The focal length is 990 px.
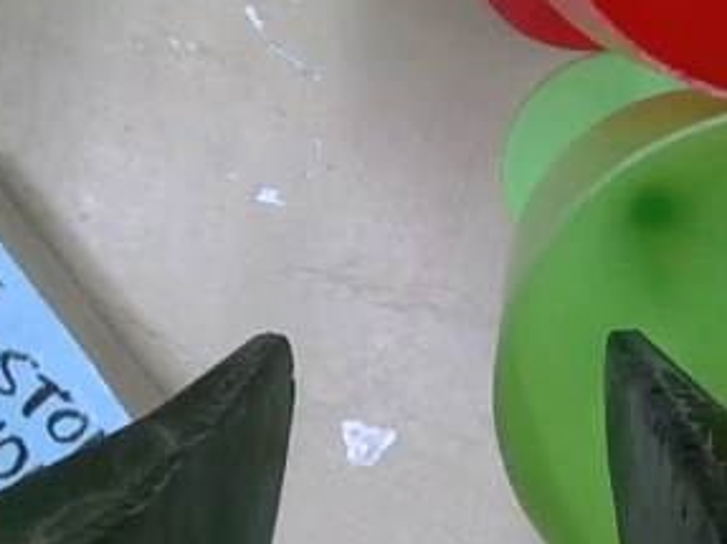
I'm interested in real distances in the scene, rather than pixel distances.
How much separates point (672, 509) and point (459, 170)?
0.692 feet

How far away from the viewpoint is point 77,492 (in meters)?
0.092

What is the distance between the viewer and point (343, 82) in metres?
0.297

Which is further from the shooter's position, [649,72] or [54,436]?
[54,436]

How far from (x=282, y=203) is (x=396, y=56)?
2.26 inches

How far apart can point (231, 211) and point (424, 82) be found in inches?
2.83

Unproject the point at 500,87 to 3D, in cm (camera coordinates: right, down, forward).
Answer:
(4.1, -5.6, 29.2)

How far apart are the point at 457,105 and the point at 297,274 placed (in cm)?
7.3

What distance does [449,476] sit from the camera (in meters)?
0.329

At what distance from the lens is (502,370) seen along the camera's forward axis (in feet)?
0.480

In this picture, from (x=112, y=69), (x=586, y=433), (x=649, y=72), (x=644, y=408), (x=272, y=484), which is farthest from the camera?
(x=112, y=69)

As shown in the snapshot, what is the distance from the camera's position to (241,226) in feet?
1.028

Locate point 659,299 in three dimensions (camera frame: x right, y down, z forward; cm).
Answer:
(6.7, 0.6, 21.7)

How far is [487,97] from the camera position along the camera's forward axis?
294 millimetres

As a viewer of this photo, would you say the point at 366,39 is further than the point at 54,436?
No

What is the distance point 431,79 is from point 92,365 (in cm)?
13.2

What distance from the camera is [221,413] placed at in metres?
0.114

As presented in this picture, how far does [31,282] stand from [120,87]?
0.063 m

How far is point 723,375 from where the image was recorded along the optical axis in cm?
20.0

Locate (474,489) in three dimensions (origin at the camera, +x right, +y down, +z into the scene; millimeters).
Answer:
(37, 71, 329)

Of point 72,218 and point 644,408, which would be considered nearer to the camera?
point 644,408

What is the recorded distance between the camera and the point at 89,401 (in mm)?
310

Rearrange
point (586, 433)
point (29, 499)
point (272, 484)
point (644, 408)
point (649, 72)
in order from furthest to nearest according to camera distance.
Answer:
point (649, 72), point (586, 433), point (272, 484), point (644, 408), point (29, 499)
